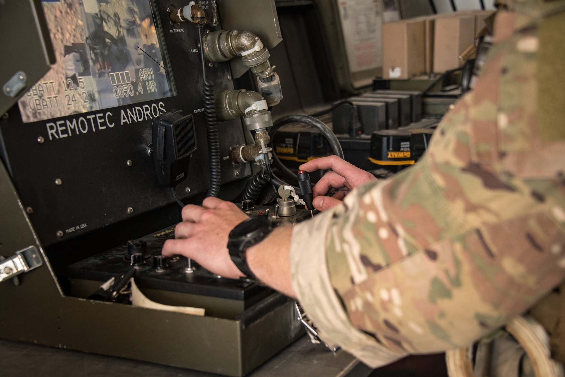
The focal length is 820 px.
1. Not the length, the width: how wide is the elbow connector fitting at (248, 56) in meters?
0.04
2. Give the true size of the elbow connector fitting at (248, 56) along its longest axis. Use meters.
0.14
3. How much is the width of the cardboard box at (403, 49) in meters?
0.10
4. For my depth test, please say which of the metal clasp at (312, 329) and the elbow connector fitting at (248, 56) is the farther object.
elbow connector fitting
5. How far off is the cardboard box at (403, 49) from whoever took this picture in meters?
1.96
